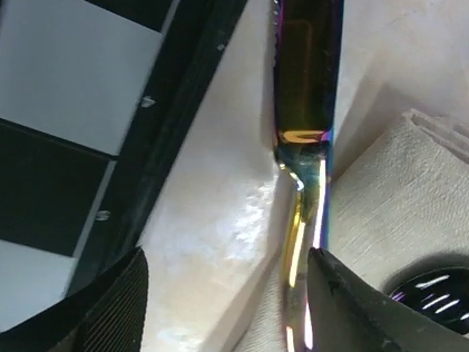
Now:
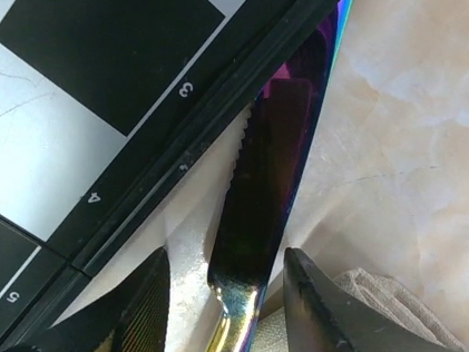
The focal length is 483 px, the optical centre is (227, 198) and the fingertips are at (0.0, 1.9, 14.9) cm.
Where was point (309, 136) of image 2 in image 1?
out of view
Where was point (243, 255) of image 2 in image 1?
[299, 126]
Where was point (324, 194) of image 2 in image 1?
[360, 47]
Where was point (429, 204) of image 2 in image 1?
[467, 29]
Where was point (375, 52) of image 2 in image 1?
out of view
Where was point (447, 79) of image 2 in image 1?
out of view
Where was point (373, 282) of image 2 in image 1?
[429, 120]
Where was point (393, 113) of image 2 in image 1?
out of view
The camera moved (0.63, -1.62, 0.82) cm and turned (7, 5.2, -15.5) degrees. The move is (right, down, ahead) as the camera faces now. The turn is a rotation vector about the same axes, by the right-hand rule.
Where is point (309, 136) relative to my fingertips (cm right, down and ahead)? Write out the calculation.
In image 1: out of view, so can't triangulate
Depth by eye: about 13.6 cm
Right of the camera = (x - centre x) * depth / focal length = (309 - 227) * 13.6 / 483 = 2.3 cm
Down from the camera = (y - centre y) * depth / focal length = (136 - 198) * 13.6 / 483 = -1.7 cm
From the fingertips = (right, down, depth) - fingertips = (2.3, -1.7, 13.6) - (0.0, 1.9, 14.9) = (2.3, -3.6, -1.3) cm
Between the fingers? no
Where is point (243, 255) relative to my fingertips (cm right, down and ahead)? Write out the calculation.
In image 1: (299, 126)
Lens distortion: small
With the camera's turn undone = (299, 126) rotated by (-7, -5.2, 15.5) degrees = (263, 201)
Disparity in y = 201 - 255 = -54 px
Pixels from centre = 201 - 198 = 3 px
Depth = (focal length * move down - pixels from centre * move ahead) / disparity = (483 * (-1.62) - 3 * 0.82) / (-54) = (-782.46 - 2.46) / (-54) = -784.92 / (-54) = 14.5 cm
Right of the camera = (x - centre x) * depth / focal length = (243 - 227) * 14.5 / 483 = 0.5 cm
Down from the camera = (y - centre y) * depth / focal length = (255 - 198) * 14.5 / 483 = 1.7 cm
From the fingertips = (right, down, depth) - fingertips = (0.5, 1.7, 14.5) - (0.0, 1.9, 14.9) = (0.5, -0.2, -0.4) cm
Between the fingers? yes
